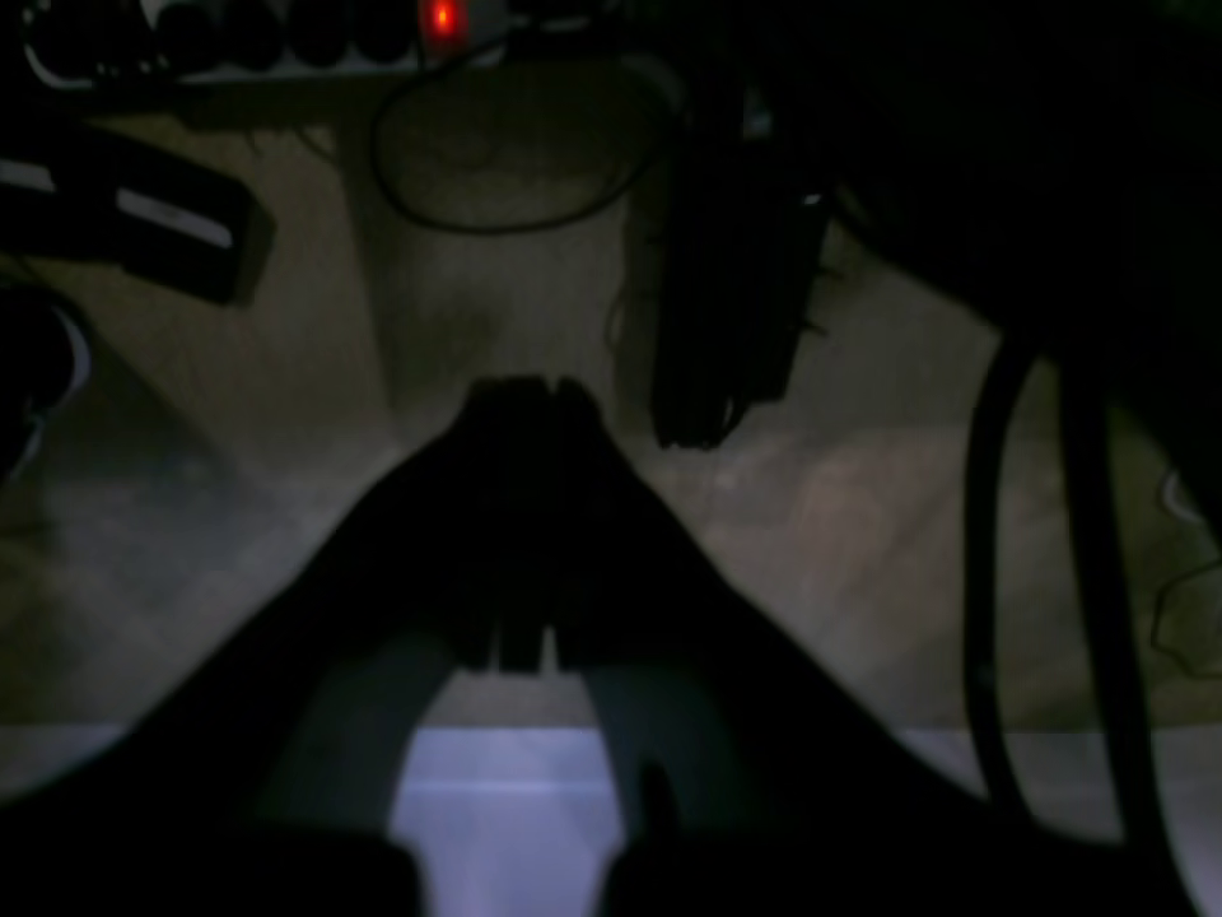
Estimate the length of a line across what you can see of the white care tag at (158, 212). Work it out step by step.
Actual size ≈ 9.8 cm
Endpoints: (116, 197), (233, 239)
Size in pixels = sqrt((233 - 116)^2 + (239 - 197)^2) = 124 px
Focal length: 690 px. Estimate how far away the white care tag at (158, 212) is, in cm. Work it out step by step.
Distance = focal length * actual size / size in pixels = 690 * 9.8 / 124 = 54.5 cm
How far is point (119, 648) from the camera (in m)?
1.062
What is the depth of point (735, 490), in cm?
81.5
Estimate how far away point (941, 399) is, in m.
0.720
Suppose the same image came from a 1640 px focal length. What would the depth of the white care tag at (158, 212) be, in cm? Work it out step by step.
Distance = focal length * actual size / size in pixels = 1640 * 9.8 / 124 = 129.6 cm
